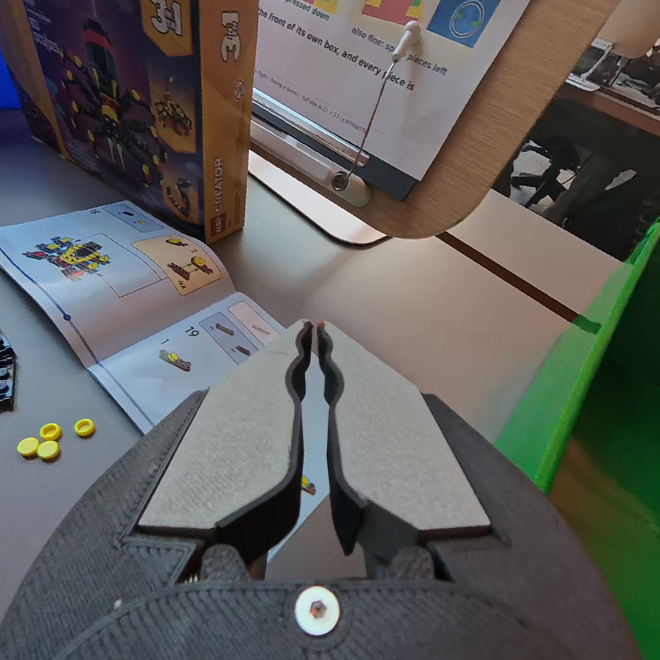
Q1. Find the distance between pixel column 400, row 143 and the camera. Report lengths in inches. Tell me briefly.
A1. Approximately 9.5 in.

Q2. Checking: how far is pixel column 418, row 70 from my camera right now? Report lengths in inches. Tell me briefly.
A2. Depth: 9.2 in.

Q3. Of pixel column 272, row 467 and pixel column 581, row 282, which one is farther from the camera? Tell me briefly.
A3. Pixel column 581, row 282 is further.

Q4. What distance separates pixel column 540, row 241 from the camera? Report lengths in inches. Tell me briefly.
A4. 16.6 in, roughly.

